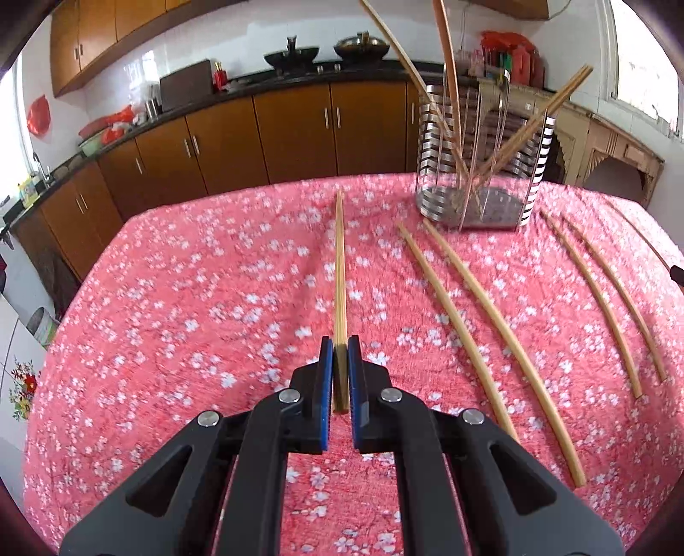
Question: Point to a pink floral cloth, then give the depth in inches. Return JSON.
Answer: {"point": [205, 300], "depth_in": 7.7}

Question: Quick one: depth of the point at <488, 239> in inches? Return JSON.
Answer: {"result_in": 9.0}

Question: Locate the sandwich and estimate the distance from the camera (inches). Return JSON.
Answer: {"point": null, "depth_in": null}

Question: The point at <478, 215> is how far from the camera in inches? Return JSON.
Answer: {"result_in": 9.1}

